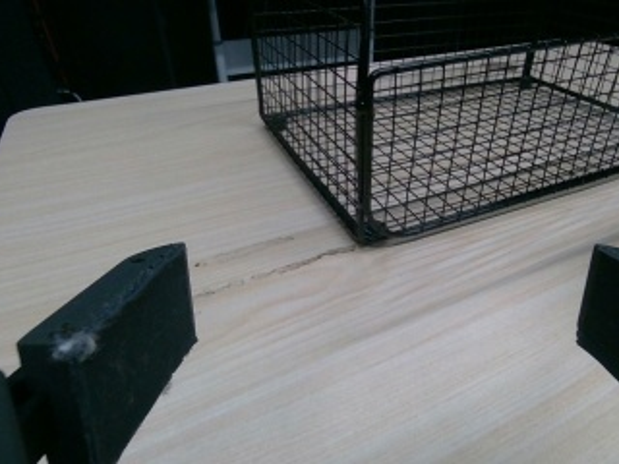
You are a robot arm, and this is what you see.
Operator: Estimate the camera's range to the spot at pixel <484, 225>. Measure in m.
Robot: 0.249 m or so.
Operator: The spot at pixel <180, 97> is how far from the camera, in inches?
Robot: Somewhere near 17.7 in.
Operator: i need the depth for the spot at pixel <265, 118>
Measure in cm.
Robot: The depth is 37.2 cm.
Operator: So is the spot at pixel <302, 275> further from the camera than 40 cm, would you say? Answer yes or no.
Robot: no
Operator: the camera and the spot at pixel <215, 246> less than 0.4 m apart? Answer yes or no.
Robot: yes
